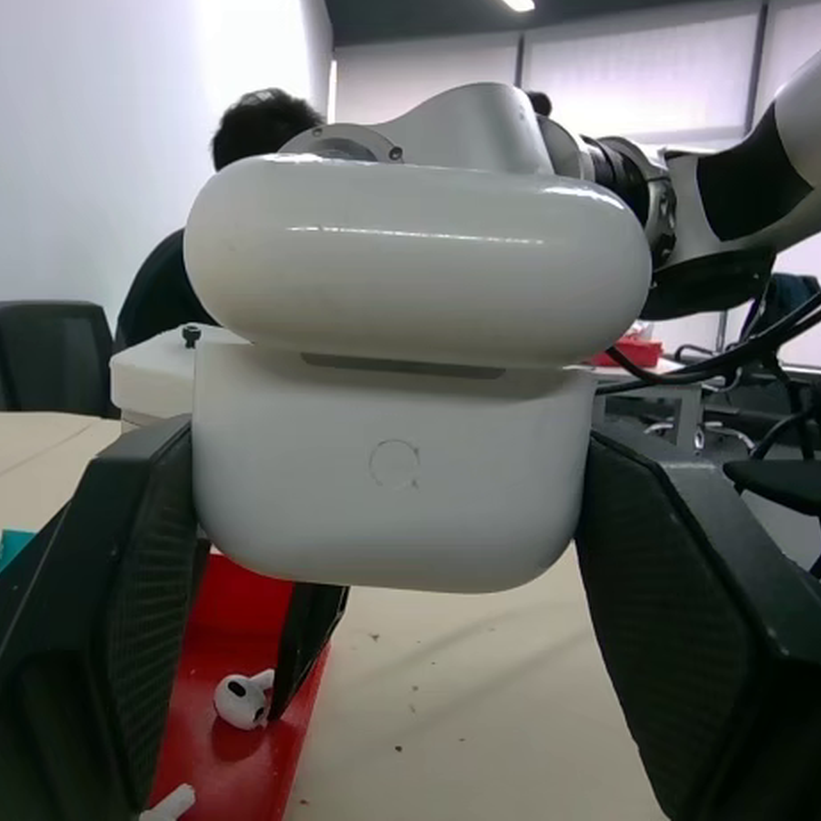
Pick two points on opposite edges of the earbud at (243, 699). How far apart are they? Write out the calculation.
Actual size ≈ 1.7 cm
Endpoints: (243, 675), (243, 729)
Apparent size = 729 − 675 = 54 px
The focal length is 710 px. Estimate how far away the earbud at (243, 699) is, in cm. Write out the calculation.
Depth = focal length × actual size ÷ apparent size = 710 × 1.7 ÷ 54 = 22.4 cm
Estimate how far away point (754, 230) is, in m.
0.30
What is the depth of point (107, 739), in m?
0.06
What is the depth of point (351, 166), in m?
0.08
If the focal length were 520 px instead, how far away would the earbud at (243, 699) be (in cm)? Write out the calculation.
Depth = focal length × actual size ÷ apparent size = 520 × 1.7 ÷ 54 = 16.4 cm
